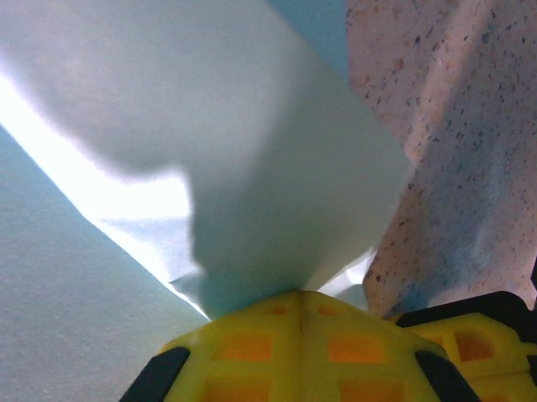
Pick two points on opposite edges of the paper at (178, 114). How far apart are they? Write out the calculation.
Real size ~ 4.9 cm
Endpoints: (79, 209), (282, 17)
Apparent size = sqrt((282 - 79)**2 + (209 - 17)**2) = 279 px
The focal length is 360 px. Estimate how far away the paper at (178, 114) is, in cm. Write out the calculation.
Distance from the camera = focal length * real size / apparent size = 360 * 4.9 / 279 = 6.3 cm
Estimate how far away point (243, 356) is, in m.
0.07
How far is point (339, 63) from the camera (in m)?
0.08
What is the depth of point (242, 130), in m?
0.07
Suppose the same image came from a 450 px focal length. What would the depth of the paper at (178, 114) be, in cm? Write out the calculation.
Distance from the camera = focal length * real size / apparent size = 450 * 4.9 / 279 = 7.9 cm
